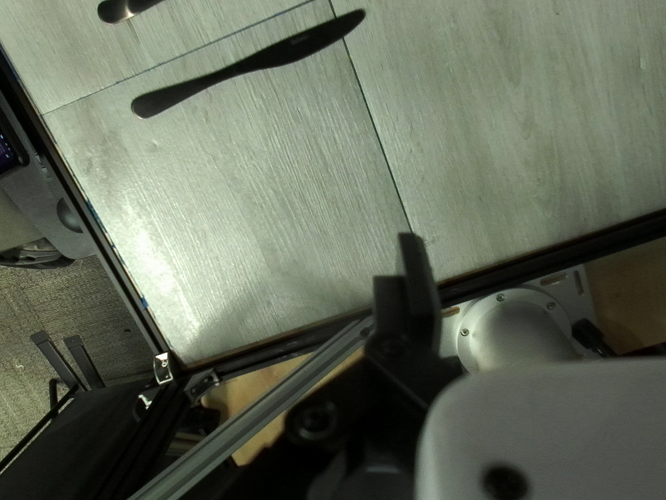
| estimated depth of the spot at pixel (x=255, y=211) | 527 mm |
| the spot at pixel (x=115, y=473) camera distance | 450 mm |
| the spot at pixel (x=603, y=128) z-depth | 469 mm |
